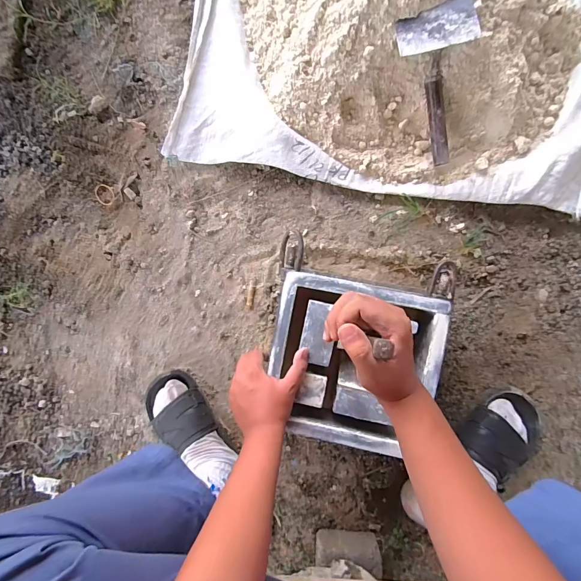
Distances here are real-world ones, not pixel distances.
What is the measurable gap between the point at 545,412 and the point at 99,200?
912 millimetres

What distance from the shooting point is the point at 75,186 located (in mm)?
629

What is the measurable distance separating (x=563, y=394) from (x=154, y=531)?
2.284 ft

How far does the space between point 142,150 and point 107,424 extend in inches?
21.86

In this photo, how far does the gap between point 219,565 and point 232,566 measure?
0.013 metres

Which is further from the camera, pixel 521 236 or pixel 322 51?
pixel 521 236

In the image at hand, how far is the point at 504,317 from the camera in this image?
0.652 metres

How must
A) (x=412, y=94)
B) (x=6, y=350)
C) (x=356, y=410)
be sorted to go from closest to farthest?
1. (x=356, y=410)
2. (x=412, y=94)
3. (x=6, y=350)

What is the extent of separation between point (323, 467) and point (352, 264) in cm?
38.7

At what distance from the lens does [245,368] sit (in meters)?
0.523

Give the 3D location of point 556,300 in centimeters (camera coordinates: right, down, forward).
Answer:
(45.5, 1.6, 65.1)

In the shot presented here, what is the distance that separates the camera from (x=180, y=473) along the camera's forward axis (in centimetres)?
48.6

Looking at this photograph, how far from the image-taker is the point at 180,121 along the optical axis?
0.600m

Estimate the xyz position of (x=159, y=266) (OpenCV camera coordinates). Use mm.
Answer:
(-258, -48, 646)

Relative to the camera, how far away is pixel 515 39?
55.4cm

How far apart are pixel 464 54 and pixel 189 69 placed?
440 mm

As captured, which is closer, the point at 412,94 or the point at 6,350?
the point at 412,94

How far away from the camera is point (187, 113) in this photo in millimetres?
598

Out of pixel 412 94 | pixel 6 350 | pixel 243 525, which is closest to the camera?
pixel 243 525

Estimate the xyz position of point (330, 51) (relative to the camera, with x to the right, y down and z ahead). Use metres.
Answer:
(0.058, -0.373, 0.544)

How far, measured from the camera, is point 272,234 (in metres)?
0.639

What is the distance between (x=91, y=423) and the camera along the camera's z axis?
2.209 feet

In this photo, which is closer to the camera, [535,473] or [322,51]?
[322,51]
